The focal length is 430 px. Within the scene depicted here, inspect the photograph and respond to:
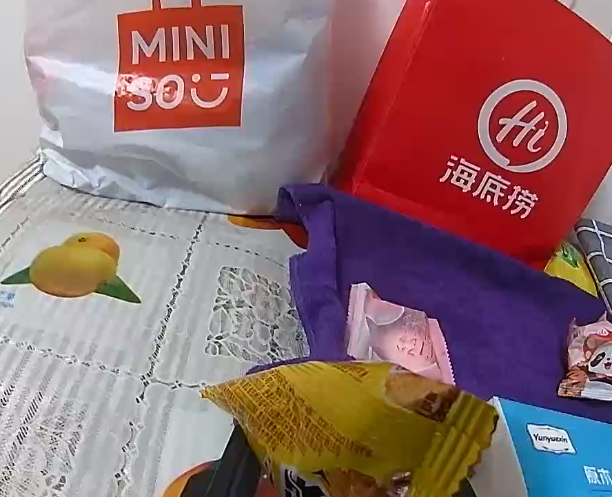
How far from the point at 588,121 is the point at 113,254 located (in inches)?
15.34

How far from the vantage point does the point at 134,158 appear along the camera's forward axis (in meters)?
0.288

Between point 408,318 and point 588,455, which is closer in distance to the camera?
point 588,455

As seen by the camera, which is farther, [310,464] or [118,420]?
[118,420]

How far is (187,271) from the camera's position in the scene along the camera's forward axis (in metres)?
0.259

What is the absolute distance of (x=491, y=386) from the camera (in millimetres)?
257

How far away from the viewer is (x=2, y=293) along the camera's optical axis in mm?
193

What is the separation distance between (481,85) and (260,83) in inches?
6.65

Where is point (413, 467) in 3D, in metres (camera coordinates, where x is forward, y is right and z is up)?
(0.071, 0.021, -0.041)

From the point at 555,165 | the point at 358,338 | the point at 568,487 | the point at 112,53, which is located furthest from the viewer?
the point at 555,165

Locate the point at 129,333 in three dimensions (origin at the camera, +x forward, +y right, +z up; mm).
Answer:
(203, -92, -41)

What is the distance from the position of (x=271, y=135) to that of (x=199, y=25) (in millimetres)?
95

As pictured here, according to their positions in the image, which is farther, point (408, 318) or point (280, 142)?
point (280, 142)

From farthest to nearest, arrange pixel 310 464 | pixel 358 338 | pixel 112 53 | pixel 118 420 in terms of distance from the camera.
pixel 112 53 > pixel 358 338 > pixel 118 420 > pixel 310 464

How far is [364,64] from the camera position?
39.1 centimetres

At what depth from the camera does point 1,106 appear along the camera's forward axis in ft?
1.285

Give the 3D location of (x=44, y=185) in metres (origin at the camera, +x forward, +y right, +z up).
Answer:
(0.296, -0.210, 0.061)

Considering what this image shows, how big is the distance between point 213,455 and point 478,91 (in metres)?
0.311

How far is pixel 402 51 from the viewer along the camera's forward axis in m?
0.313

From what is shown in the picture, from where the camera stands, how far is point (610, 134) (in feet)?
1.011

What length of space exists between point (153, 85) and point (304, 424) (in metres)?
0.256

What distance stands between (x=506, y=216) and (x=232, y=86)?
0.259 m

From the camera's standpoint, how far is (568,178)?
13.20 inches
